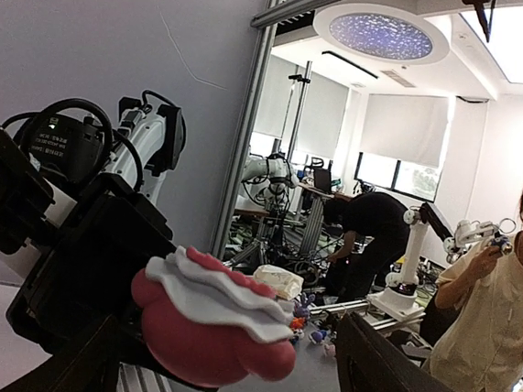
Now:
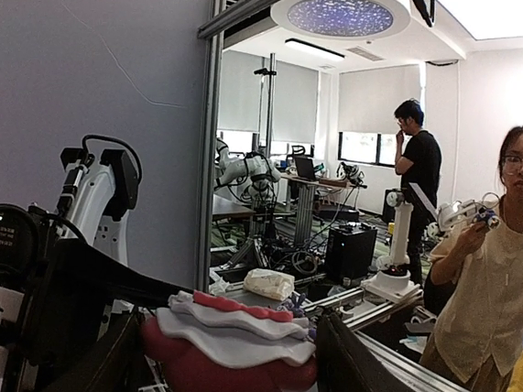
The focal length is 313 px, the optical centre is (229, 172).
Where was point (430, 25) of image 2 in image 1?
[488, 40]
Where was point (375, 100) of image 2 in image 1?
[401, 126]
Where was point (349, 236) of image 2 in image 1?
[354, 255]
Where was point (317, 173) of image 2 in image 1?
[333, 187]
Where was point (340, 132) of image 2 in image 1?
[360, 152]
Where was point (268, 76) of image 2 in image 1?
[302, 83]
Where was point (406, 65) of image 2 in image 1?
[436, 96]
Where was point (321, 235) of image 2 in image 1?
[325, 250]
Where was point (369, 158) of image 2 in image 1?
[385, 183]
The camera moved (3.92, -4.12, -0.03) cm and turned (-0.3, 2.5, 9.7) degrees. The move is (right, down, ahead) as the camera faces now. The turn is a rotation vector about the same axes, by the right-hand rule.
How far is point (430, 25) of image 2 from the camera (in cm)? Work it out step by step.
In image 1: (488, 40)
Lens distortion: too large to triangulate
Estimated depth ~ 26.0 cm
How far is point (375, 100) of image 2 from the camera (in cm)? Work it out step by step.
In image 1: (401, 126)
Lens distortion: too large to triangulate
Estimated depth ~ 500.9 cm
